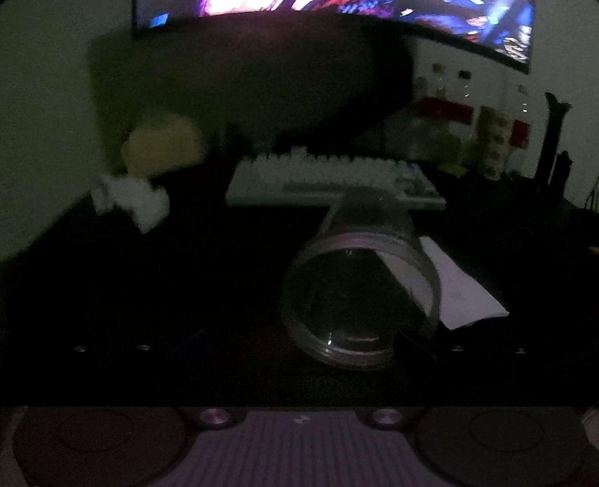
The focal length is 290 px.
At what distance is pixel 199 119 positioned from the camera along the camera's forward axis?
58.9 centimetres

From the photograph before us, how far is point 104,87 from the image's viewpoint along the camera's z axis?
0.51 meters

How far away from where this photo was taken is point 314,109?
58.9 cm

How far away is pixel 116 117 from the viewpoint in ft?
1.84

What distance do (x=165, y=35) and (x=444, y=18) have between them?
0.54 metres

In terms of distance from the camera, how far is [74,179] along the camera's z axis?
2.035 ft

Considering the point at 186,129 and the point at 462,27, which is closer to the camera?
the point at 462,27

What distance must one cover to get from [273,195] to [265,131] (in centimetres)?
29.1

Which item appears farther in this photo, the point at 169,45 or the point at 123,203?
the point at 169,45

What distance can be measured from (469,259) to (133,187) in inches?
18.58

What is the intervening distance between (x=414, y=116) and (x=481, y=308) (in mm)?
516

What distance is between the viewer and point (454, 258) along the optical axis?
0.997 feet

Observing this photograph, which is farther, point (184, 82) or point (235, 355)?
point (184, 82)

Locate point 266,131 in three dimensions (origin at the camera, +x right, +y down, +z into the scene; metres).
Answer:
(-0.073, -0.246, 0.613)

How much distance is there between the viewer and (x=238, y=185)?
0.41 metres

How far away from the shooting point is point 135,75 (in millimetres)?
512

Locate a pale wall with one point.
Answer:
(41, 106)

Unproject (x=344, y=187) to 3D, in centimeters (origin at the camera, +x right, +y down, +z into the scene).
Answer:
(6.4, -8.0, 41.0)

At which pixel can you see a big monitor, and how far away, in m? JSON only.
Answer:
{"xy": [335, 7], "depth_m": 0.281}
